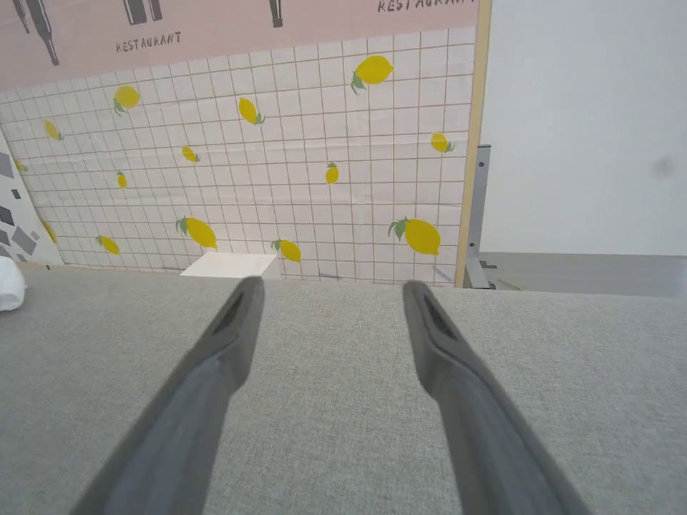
[request] Give me the direct distance from the spot at pixel x=30, y=408 to the spot at pixel x=605, y=265.
A: 56.1 cm B: 115.5 cm
[reply] B
[request] The spot at pixel x=134, y=345 vs the spot at pixel x=30, y=408, which is nearer the lens?
A: the spot at pixel x=134, y=345 B: the spot at pixel x=30, y=408
[reply] B
[request] Can you tell how far the spot at pixel x=270, y=325 is from the camera?
A: 29.6 cm B: 13.9 cm
[reply] A
[request] I need the actual distance from the spot at pixel x=680, y=376 to the spot at pixel x=23, y=235, not the on-screen one.
A: 157.1 cm B: 282.4 cm
[reply] A
[request] What's the as-the-crow-flies distance from the spot at pixel x=205, y=420 to the spot at pixel x=270, y=325?
A: 23.4 cm B: 33.1 cm C: 46.7 cm D: 16.6 cm
[reply] A
[request] Could you check if the spot at pixel x=23, y=235 is closer to the camera than 200 cm?
A: Yes B: No
[reply] A
[request] The spot at pixel x=205, y=420 — depth?
A: 10.7 cm B: 17.5 cm C: 6.6 cm
[reply] C
[request] Going by depth from the camera, is the spot at pixel x=680, y=376 the nearer one relative to the spot at pixel x=605, y=265?
A: No B: Yes
[reply] B
